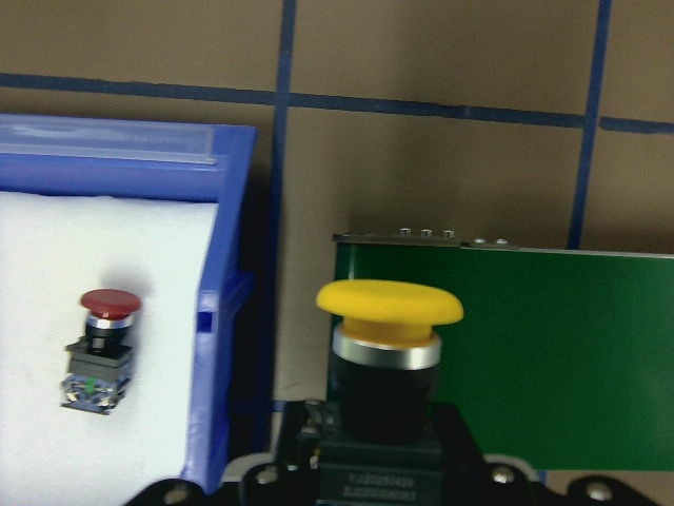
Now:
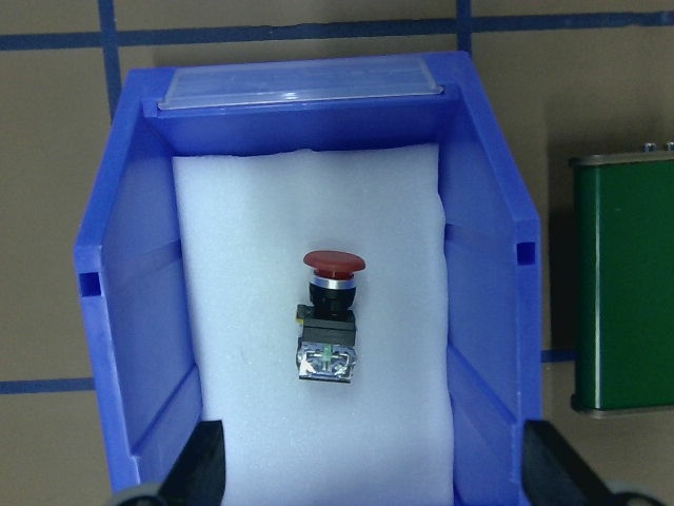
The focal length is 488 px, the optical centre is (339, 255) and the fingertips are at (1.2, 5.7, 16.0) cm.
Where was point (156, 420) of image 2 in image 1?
out of view
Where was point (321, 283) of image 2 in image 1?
[91, 322]
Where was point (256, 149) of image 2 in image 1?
[62, 191]
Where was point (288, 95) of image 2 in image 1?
[85, 150]
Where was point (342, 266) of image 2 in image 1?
[113, 308]
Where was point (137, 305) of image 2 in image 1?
out of view
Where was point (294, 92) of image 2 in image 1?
[92, 148]
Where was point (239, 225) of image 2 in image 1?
[36, 257]
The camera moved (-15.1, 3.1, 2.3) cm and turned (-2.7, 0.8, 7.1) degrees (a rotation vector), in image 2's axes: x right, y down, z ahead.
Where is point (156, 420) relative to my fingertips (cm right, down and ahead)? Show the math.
Same point in image 1: out of view, so can't triangulate
Depth by eye ≈ 25.7 cm
Right of the camera = (x - centre x) × depth / focal length = (156 - 339) × 25.7 / 488 = -9.6 cm
Down from the camera = (y - centre y) × depth / focal length = (420 - 255) × 25.7 / 488 = 8.7 cm
From the fingertips = (right, down, depth) - fingertips = (-9.6, 8.7, 25.7) - (1.2, 5.7, 16.0) = (-10.8, 3.0, 9.7) cm
Between the fingers? no
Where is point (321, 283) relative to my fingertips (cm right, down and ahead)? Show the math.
Same point in image 1: (91, 322)
Lens distortion: small
Corrected for the turn = (91, 322) rotated by (2.7, -0.8, -7.1) degrees = (93, 330)
Parallax in x = 93 - 321 = -228 px
Pixels from centre = 93 - 339 = -246 px
Depth = (focal length × move right - pixels from centre × move ahead) / parallax = (488 × (-15.1) - (-246) × 2.3) / (-228) = (-7368.8 - (-565.8)) / (-228) = -6803 / (-228) = 29.8 cm
Right of the camera = (x - centre x) × depth / focal length = (321 - 339) × 29.8 / 488 = -1.1 cm
Down from the camera = (y - centre y) × depth / focal length = (283 - 255) × 29.8 / 488 = 1.7 cm
From the fingertips = (right, down, depth) - fingertips = (-1.1, 1.7, 29.8) - (1.2, 5.7, 16.0) = (-2.3, -4.0, 13.8) cm
Between the fingers? no
